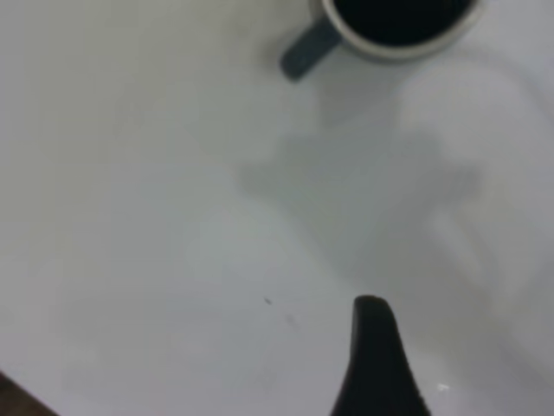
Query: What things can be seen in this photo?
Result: A mug with a handle, a pale tabletop, a dark gripper finger and a bit of brown in the corner.
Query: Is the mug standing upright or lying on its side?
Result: The mug is standing upright.
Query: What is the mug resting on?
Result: a pale tabletop
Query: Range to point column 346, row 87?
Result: 350 millimeters
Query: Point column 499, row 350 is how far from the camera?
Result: 390 millimeters
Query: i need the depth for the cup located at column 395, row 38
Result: 324 millimeters
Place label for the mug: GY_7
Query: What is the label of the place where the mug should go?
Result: The mug should go to GY_7.
